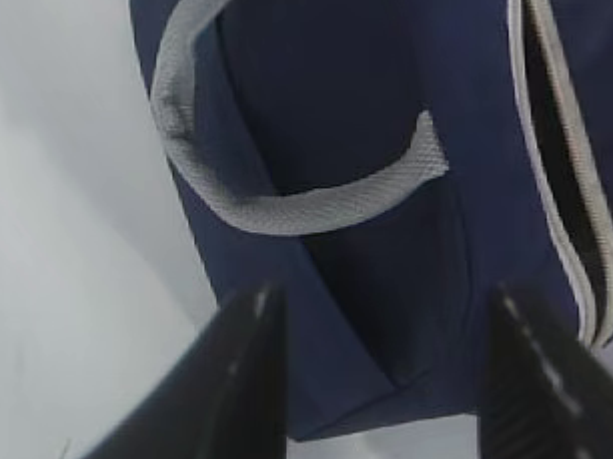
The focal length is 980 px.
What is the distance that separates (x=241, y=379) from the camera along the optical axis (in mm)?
96

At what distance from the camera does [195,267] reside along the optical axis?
1.617ft

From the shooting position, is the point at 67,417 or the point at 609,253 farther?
the point at 67,417

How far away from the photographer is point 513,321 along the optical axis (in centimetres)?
10.7

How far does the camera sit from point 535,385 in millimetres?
93

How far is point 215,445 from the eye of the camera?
86mm

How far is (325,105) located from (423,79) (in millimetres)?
55

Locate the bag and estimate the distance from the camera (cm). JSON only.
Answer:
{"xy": [327, 33], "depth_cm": 33.3}

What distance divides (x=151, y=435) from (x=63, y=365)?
39.5 cm

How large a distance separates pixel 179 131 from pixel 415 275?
12.3 cm

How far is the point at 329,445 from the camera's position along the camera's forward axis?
490 millimetres

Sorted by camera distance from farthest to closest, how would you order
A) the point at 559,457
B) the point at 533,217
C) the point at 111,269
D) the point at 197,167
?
1. the point at 111,269
2. the point at 197,167
3. the point at 533,217
4. the point at 559,457

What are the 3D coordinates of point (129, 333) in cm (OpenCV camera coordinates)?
(-8.2, 4.8, 47.8)

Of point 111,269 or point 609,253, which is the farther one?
point 111,269

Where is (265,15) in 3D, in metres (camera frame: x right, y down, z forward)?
(-0.016, -0.079, 0.360)

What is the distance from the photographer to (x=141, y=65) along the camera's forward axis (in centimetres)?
50.3

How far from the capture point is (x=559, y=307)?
12.38 inches
